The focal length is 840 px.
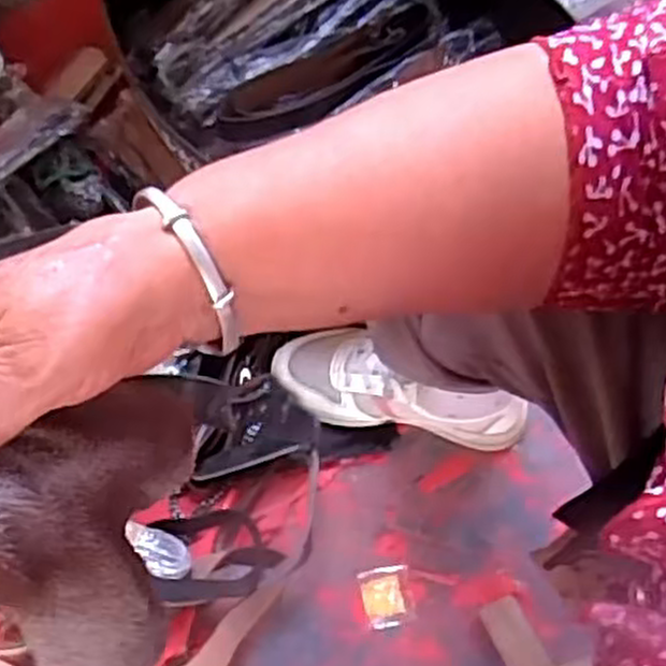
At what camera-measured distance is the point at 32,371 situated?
0.799ft

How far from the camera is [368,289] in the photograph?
313mm

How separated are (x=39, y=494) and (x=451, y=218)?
172 millimetres

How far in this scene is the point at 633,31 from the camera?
0.337 metres

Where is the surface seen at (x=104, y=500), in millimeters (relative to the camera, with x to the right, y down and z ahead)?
(-81, 59, 282)

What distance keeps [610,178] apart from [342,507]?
54.3 cm

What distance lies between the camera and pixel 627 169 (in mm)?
324

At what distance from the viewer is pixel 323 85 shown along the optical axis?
0.866 metres

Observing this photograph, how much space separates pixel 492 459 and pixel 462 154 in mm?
583

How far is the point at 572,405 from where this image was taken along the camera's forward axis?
0.455 metres

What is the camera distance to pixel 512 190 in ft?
1.031

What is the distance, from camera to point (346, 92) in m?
0.865

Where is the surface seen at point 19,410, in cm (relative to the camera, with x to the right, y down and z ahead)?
(-9.7, 2.4, 24.6)

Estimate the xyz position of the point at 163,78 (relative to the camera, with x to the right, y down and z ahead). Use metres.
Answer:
(-0.170, -0.243, 0.834)

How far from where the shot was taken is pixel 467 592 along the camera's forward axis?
30.87 inches

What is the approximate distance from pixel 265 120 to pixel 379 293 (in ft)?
1.831

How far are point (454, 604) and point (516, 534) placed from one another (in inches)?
3.72
